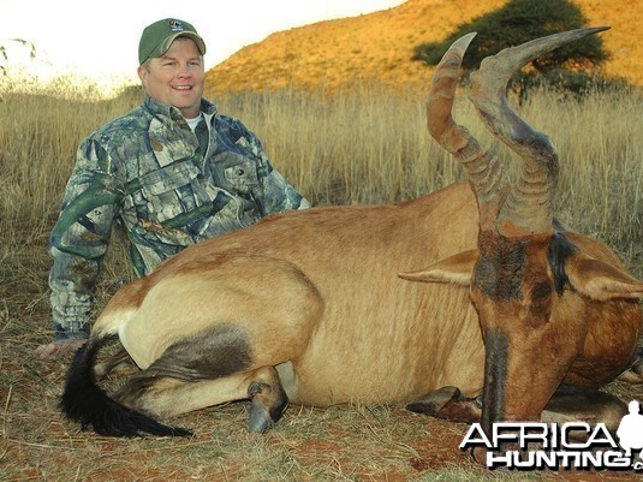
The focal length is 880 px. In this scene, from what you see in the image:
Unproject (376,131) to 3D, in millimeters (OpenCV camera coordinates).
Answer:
(763, -1509, 12149)

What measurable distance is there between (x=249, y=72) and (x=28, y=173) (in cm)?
3283

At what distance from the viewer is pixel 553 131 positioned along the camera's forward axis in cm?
1235

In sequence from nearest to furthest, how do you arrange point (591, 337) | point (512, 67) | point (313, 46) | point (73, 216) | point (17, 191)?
point (512, 67)
point (591, 337)
point (73, 216)
point (17, 191)
point (313, 46)

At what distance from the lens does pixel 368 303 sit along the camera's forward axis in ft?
15.0

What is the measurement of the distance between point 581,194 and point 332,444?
235 inches

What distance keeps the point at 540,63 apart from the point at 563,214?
1754 cm

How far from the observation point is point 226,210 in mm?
5949

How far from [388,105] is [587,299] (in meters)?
10.6

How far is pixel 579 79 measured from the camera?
22.3m

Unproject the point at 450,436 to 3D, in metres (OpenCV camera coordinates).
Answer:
(0.63, 0.97, 4.34)

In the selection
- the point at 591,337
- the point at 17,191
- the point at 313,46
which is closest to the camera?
the point at 591,337

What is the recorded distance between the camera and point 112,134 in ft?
19.1

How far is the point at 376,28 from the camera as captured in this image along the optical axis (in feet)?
151

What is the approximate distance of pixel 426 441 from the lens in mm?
4282

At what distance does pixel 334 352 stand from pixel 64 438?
1.40 m

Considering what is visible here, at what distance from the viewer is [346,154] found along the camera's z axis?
11289 mm

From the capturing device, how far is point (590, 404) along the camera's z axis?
425cm

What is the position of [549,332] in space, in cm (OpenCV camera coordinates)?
(96, 38, 371)

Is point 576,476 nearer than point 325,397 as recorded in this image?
Yes

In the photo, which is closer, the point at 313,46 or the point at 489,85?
the point at 489,85

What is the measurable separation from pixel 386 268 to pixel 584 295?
45.3 inches

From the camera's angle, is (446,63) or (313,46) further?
(313,46)
